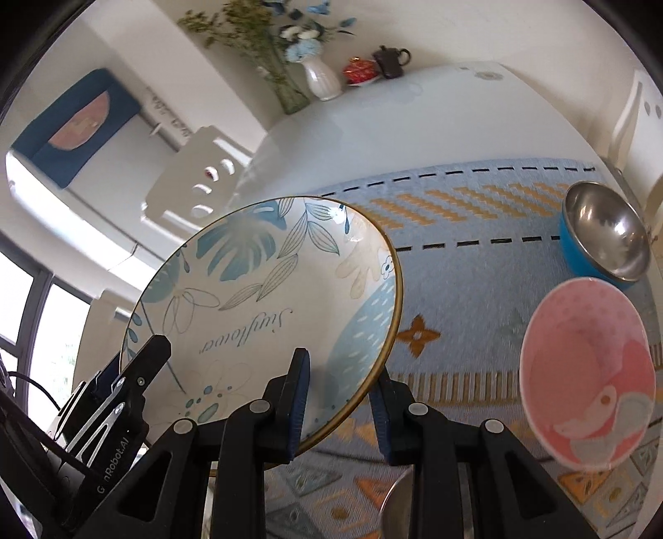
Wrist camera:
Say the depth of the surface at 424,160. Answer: Roughly 33.6 centimetres.
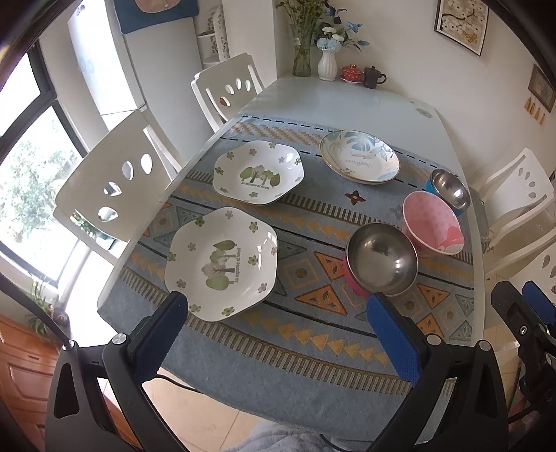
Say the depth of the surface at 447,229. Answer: Roughly 32.9 centimetres.
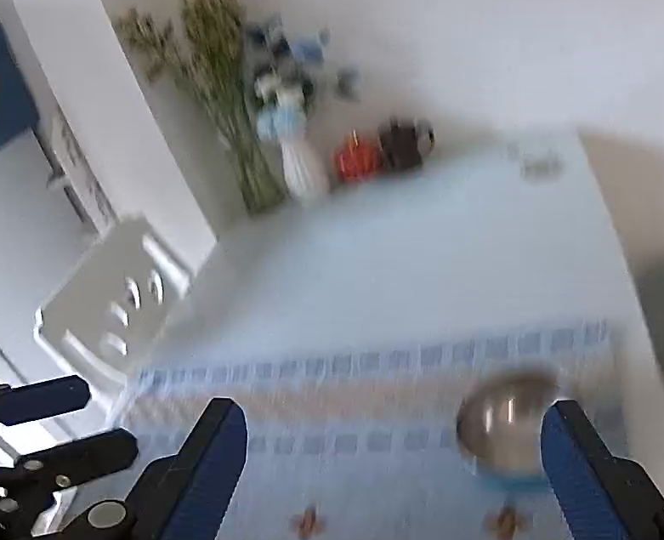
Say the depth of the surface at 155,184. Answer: Roughly 108.0 centimetres.
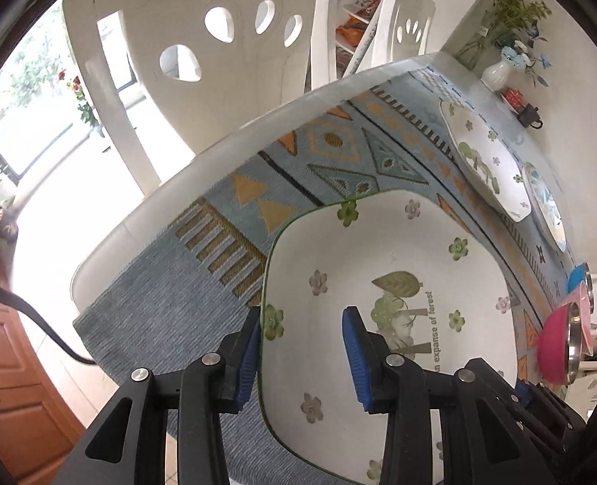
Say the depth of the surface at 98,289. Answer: Roughly 11.4 centimetres.
